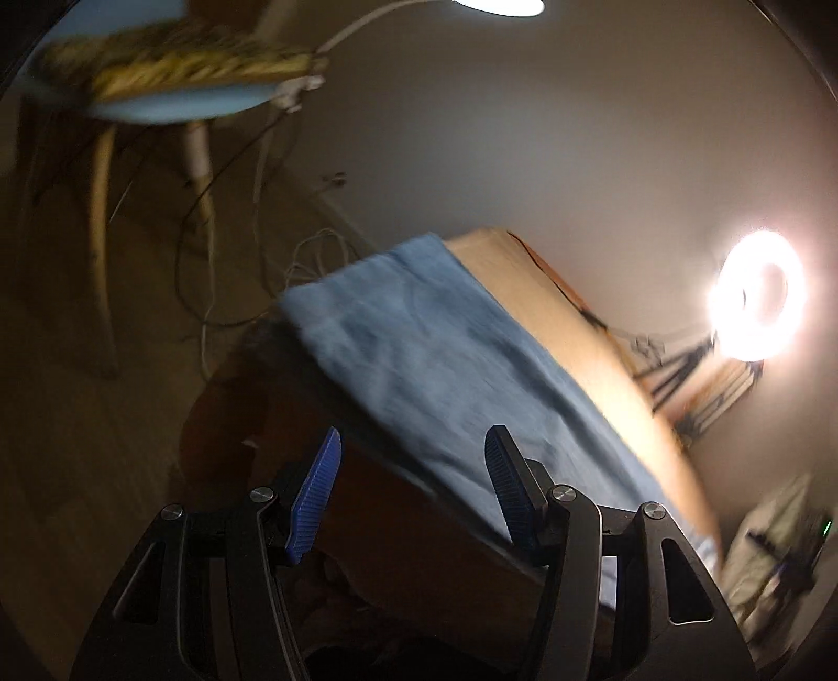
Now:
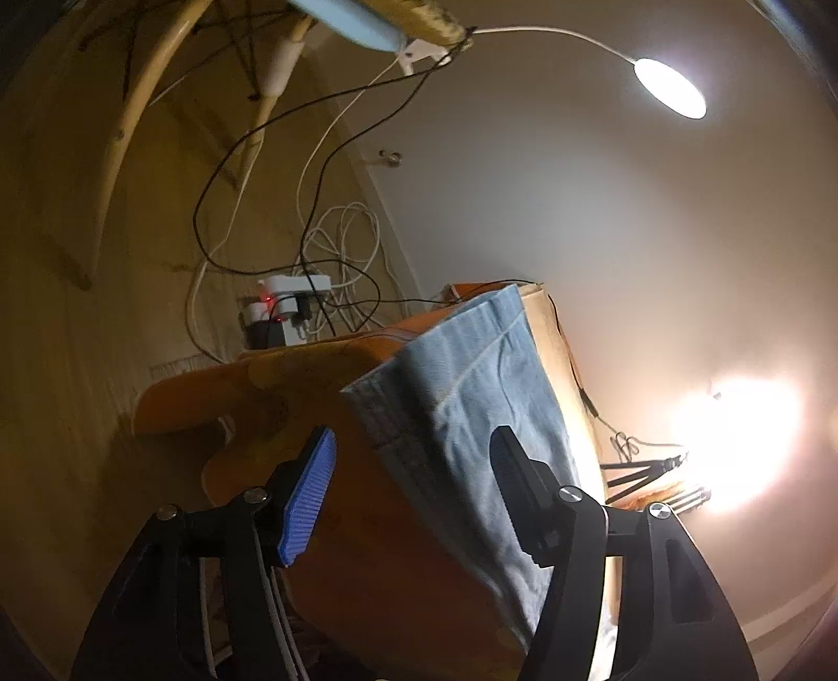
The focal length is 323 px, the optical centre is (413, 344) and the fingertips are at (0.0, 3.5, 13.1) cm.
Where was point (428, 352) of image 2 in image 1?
[297, 302]
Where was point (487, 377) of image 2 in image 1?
[382, 309]
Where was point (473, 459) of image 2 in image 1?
[360, 369]
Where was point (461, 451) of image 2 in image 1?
[342, 362]
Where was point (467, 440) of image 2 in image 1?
[349, 353]
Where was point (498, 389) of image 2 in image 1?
[406, 318]
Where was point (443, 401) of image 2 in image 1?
[312, 329]
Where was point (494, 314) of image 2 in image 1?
[396, 261]
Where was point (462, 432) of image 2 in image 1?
[342, 349]
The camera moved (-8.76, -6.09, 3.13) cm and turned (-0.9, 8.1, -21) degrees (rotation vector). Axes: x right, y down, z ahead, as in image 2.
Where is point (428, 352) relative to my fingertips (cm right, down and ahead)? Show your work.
In image 1: (297, 302)
Lens distortion: small
With the camera's turn undone = (297, 302) rotated by (0.9, -8.1, 21) degrees = (269, 244)
Shift in x = 269 - 428 = -159 px
Pixels from centre = 269 - 413 = -144 px
Depth = (focal length * move right - pixels from centre * move ahead) / shift = (323 * (-8.76) - (-144) * 3.13) / (-159) = (-2829.48 - (-450.72)) / (-159) = -2378.76 / (-159) = 15.0 cm
Right of the camera = (x - centre x) * depth / focal length = (428 - 413) * 15.0 / 323 = 0.7 cm
Down from the camera = (y - centre y) * depth / focal length = (352 - 344) * 15.0 / 323 = 0.4 cm
From the fingertips = (right, down, depth) - fingertips = (0.7, 0.4, 15.0) - (0.0, 3.5, 13.1) = (0.7, -3.1, 1.9) cm
Is that point where the fingertips would close? no
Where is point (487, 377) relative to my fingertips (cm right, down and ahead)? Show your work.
In image 1: (382, 309)
Lens distortion: small
With the camera's turn undone = (382, 309) rotated by (0.9, -8.1, 21) degrees = (352, 286)
Shift in x = 352 - 487 = -135 px
Pixels from centre = 352 - 413 = -61 px
Depth = (focal length * move right - pixels from centre * move ahead) / shift = (323 * (-8.76) - (-61) * 3.13) / (-135) = (-2829.48 - (-190.93)) / (-135) = -2638.55 / (-135) = 19.5 cm
Right of the camera = (x - centre x) * depth / focal length = (487 - 413) * 19.5 / 323 = 4.5 cm
Down from the camera = (y - centre y) * depth / focal length = (377 - 344) * 19.5 / 323 = 2.0 cm
From the fingertips = (right, down, depth) - fingertips = (4.5, 2.0, 19.5) - (0.0, 3.5, 13.1) = (4.5, -1.5, 6.4) cm
Is that point where the fingertips would close? no
